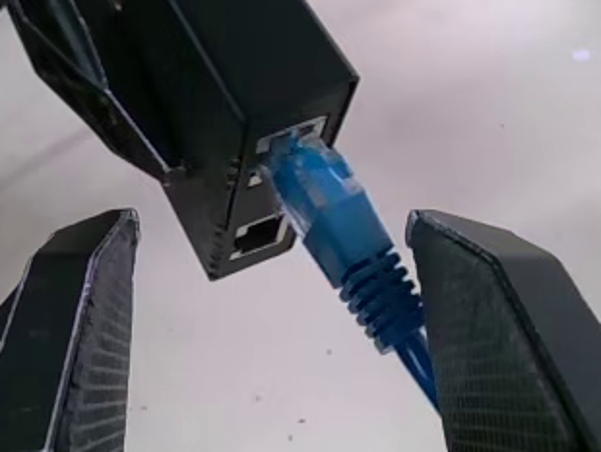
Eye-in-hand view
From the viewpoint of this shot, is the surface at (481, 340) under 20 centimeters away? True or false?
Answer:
true
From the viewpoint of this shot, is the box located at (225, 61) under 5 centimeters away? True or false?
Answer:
false
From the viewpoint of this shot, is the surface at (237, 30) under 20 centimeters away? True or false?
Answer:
true
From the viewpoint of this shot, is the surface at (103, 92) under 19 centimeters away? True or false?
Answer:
true
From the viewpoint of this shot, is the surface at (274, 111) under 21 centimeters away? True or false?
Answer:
true
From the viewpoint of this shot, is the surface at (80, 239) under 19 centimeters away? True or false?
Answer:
true
